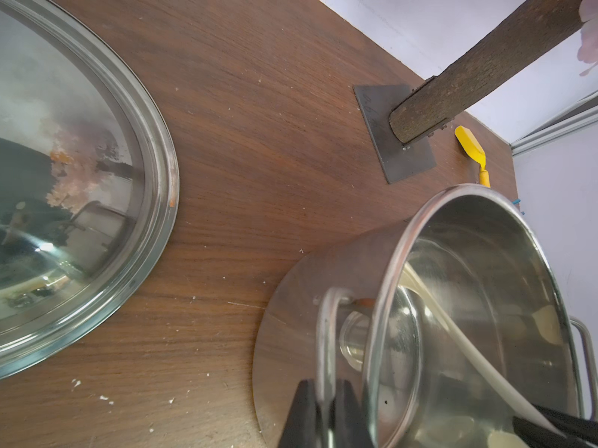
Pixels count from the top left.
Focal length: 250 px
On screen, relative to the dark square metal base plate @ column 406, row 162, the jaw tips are lower.
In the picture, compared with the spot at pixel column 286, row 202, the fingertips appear lower.
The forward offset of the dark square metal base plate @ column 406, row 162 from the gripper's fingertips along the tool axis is 36.6 centimeters.
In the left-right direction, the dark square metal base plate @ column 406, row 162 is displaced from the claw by 14.1 centimeters right.
